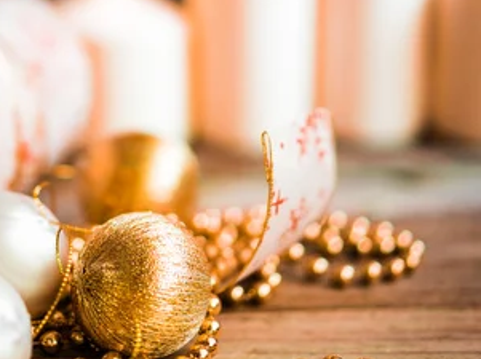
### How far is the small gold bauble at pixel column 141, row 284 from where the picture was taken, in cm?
50.2 centimetres

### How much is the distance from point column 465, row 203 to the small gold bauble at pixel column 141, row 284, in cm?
18.1 centimetres

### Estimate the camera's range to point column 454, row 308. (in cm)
55.3 centimetres

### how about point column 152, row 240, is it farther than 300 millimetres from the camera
yes

